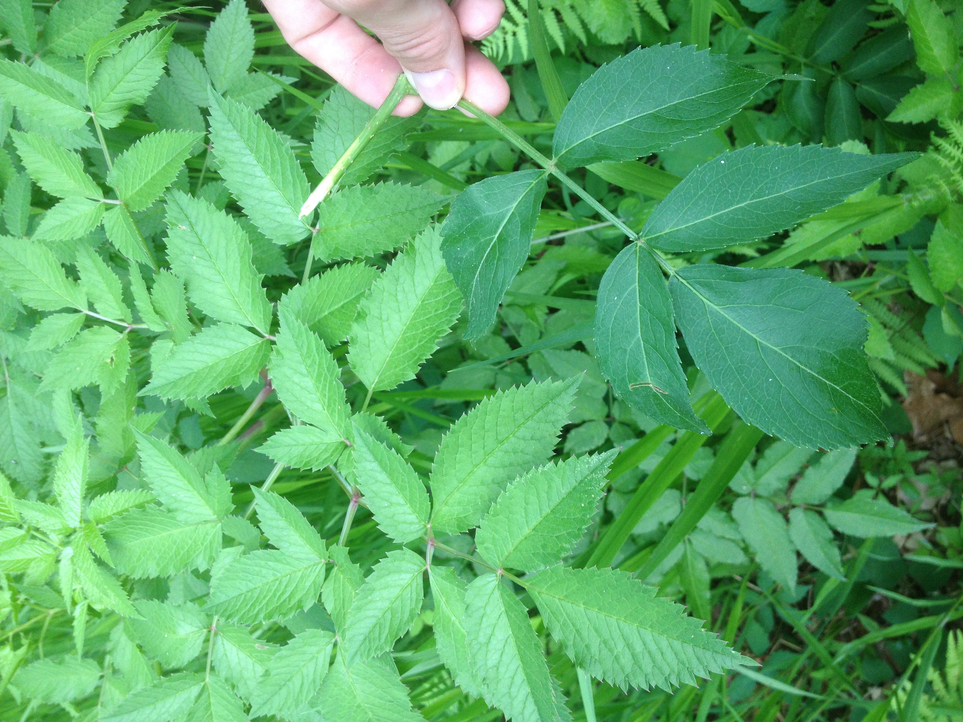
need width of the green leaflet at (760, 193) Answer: 3.0 centimeters
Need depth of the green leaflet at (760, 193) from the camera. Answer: 23.5 centimeters
